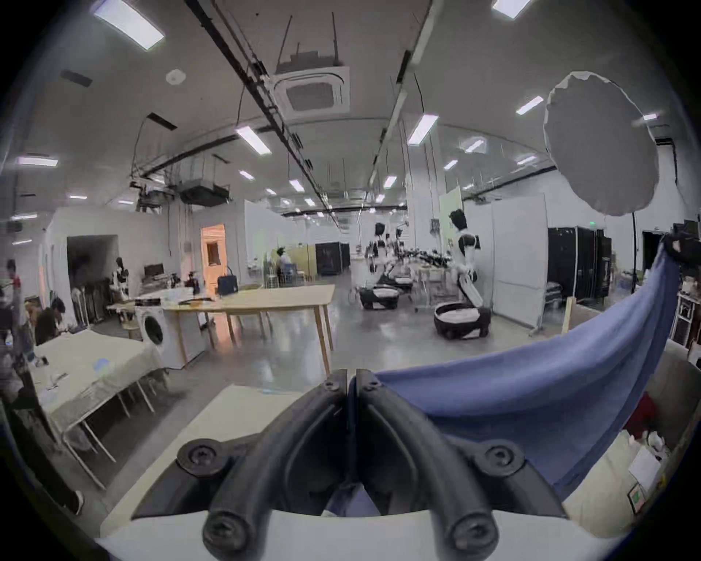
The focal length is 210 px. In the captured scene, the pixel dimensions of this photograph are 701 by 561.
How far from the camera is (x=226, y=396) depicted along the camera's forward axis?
2.735 feet

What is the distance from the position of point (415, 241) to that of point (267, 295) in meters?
4.551

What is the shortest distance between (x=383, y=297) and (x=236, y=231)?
5321 mm

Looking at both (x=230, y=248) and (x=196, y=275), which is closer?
(x=196, y=275)

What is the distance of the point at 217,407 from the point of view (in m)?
0.736

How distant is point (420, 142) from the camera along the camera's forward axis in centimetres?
363.9

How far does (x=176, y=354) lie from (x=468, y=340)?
10.966 ft

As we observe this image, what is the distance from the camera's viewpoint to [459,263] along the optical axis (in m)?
2.069

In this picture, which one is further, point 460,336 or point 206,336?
point 206,336

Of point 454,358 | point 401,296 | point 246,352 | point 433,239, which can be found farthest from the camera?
point 433,239

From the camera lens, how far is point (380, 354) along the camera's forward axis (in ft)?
6.989

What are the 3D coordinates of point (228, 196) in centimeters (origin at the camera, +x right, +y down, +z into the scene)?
(-406.5, -282.2, 573.8)

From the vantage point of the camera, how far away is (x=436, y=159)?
4.991 meters

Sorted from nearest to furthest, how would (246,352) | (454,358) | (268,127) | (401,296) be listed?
(454,358) < (246,352) < (268,127) < (401,296)

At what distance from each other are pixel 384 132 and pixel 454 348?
254.65 inches

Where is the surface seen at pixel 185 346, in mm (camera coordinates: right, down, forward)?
(-1843, 719, 1761)

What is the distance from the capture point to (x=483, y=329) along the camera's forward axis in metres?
2.115

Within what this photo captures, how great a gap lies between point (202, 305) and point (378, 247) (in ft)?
8.992

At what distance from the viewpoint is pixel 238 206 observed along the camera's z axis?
19.341ft

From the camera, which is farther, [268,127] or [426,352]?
[268,127]

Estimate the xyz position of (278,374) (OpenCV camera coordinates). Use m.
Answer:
(-0.694, 0.900, 1.796)

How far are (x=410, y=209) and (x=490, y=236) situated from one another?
308.0 cm

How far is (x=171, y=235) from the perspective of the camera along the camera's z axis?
17.272ft
